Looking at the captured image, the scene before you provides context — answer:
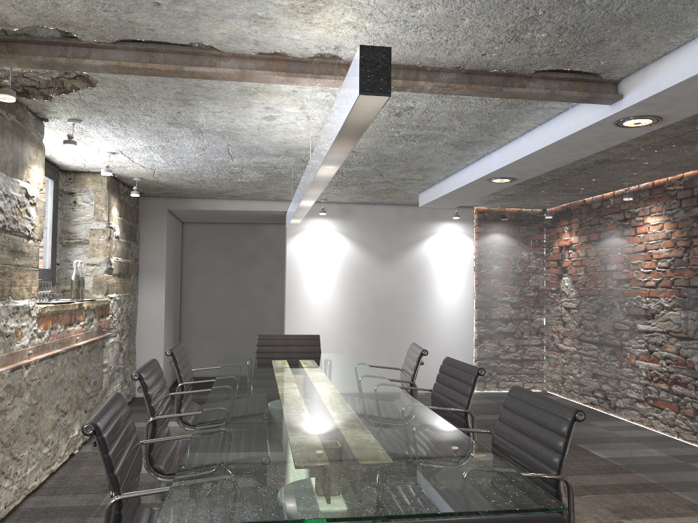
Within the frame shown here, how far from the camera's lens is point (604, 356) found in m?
4.38

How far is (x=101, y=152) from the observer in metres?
4.35

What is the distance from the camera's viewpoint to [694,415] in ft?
11.4

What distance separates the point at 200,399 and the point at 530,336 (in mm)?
3404

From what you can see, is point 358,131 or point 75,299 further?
point 75,299

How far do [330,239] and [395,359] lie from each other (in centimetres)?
154

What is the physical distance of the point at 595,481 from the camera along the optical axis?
149 inches

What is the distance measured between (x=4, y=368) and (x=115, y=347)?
254 centimetres

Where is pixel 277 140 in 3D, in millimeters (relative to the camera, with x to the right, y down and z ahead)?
(-465, -789, 3942)

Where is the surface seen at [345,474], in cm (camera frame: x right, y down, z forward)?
(-1, 56, 159)

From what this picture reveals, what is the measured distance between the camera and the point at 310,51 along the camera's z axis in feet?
8.00

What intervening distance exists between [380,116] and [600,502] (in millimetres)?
2502

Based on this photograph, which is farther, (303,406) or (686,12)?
(303,406)

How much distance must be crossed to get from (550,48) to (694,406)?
2340mm

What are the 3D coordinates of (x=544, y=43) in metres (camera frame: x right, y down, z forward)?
(0.75, -0.84, 2.33)

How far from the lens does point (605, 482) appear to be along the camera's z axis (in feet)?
12.4

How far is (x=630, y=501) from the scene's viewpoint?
11.3 feet

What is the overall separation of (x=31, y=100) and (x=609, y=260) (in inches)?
150

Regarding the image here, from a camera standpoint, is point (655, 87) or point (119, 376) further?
point (119, 376)

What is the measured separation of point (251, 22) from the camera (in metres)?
2.18

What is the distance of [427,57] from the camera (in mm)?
2487

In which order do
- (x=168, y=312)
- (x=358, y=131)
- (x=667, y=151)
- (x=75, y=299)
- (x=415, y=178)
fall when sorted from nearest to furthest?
(x=358, y=131)
(x=667, y=151)
(x=75, y=299)
(x=415, y=178)
(x=168, y=312)

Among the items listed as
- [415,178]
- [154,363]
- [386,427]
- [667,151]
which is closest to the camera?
[386,427]
